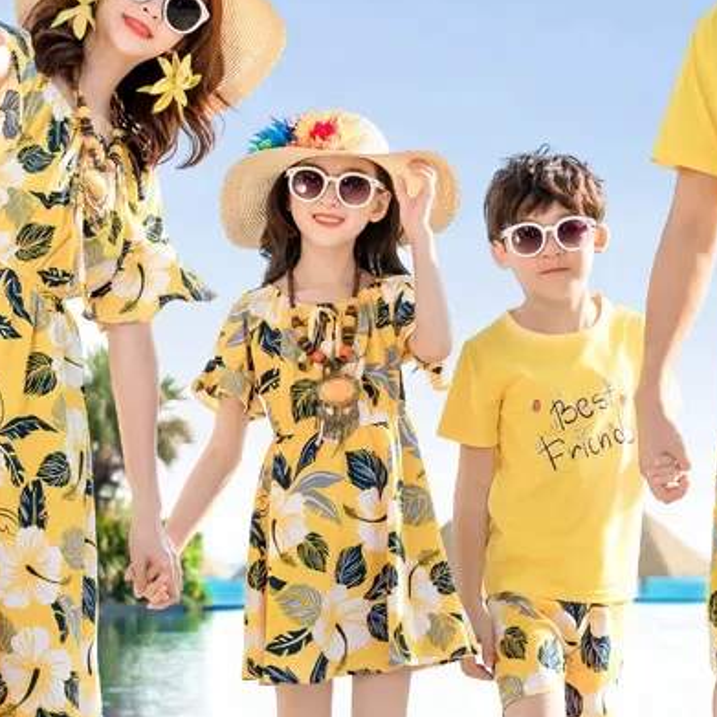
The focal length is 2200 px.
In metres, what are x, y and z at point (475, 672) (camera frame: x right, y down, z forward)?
(0.20, 0.55, 3.83)

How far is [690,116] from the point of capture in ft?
12.0

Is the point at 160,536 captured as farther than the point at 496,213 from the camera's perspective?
No

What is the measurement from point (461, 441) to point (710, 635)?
61 centimetres

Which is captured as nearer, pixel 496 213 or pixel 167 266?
pixel 167 266

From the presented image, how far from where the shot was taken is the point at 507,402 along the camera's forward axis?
3.95 meters

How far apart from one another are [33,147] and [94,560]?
63 cm

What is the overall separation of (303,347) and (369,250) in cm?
24

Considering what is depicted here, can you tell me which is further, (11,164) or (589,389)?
(589,389)

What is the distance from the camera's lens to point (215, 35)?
146 inches

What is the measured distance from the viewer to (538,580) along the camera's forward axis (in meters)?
3.85

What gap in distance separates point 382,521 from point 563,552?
15.3 inches

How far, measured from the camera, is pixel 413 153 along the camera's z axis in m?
3.84

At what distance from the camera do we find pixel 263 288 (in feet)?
12.8

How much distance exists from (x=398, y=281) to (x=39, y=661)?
3.16 ft

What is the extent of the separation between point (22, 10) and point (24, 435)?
0.77m

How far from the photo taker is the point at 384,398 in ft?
12.3

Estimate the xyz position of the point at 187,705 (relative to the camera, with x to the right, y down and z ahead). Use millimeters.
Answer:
(-1163, 2362, 14973)

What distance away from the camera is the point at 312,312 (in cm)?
381

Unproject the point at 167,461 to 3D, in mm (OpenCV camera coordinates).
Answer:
(-4394, 2368, 50797)

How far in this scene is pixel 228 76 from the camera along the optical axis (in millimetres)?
3808
